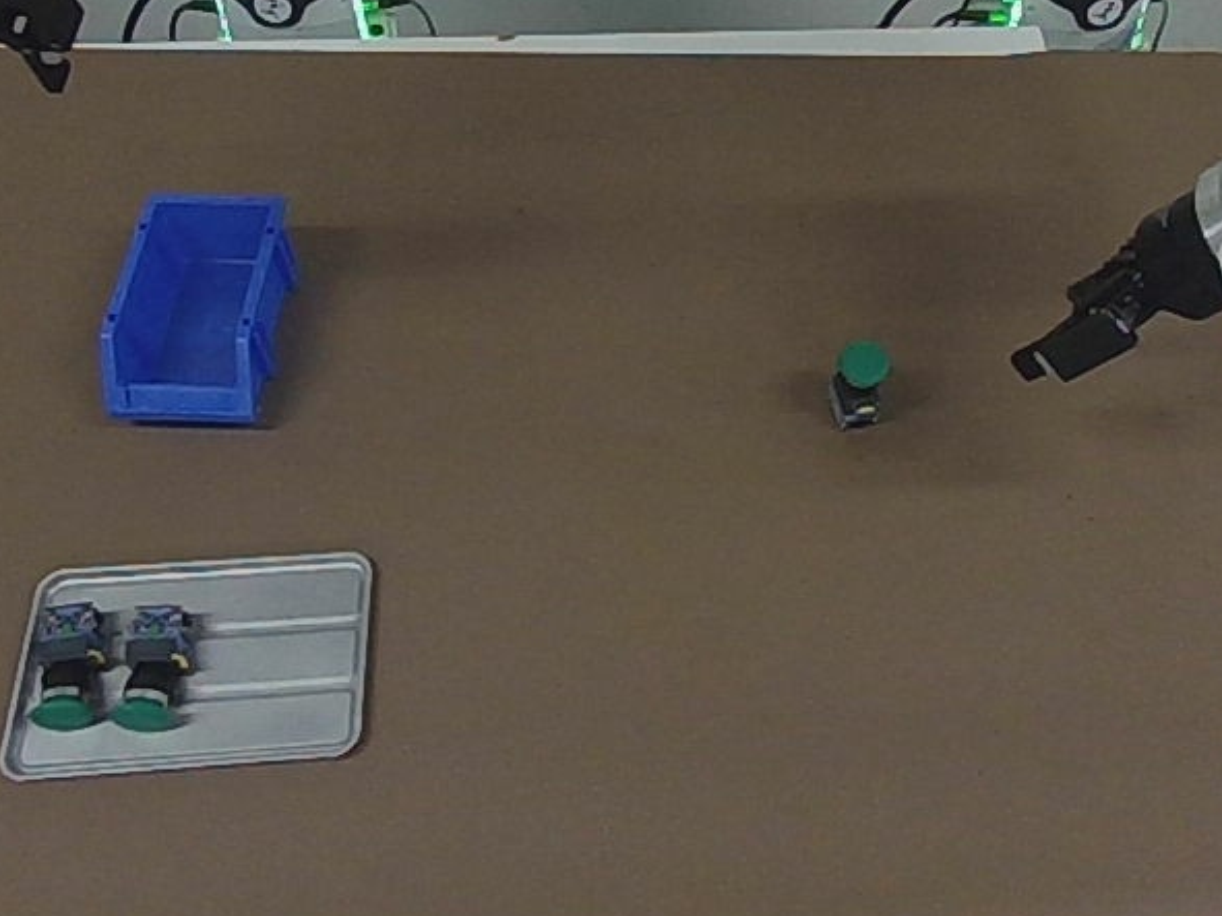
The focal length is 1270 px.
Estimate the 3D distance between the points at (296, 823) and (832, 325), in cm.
54.7
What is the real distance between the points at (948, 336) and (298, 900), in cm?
63.3
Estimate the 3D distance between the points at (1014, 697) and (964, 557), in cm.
10.6
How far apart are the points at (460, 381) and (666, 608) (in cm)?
25.2
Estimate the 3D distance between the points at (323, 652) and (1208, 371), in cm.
72.1
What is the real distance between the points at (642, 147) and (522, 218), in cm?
13.5
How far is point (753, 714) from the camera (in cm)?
87.3
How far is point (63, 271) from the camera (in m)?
1.076
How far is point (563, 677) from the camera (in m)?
0.884
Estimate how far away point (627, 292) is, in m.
1.076
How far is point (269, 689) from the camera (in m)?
0.875
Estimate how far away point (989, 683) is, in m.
0.890
